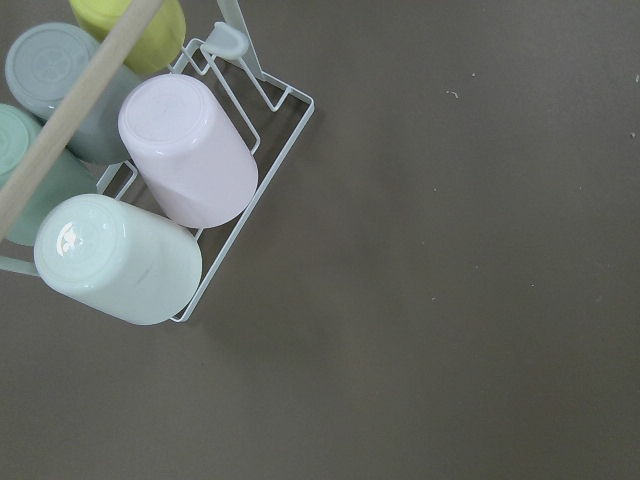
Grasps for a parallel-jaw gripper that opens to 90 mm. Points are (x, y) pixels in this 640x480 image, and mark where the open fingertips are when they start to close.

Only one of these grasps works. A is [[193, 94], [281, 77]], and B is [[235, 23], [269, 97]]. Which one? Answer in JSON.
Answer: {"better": "B", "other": "blocked"}

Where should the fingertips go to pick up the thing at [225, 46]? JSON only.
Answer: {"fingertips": [[180, 65], [288, 74]]}

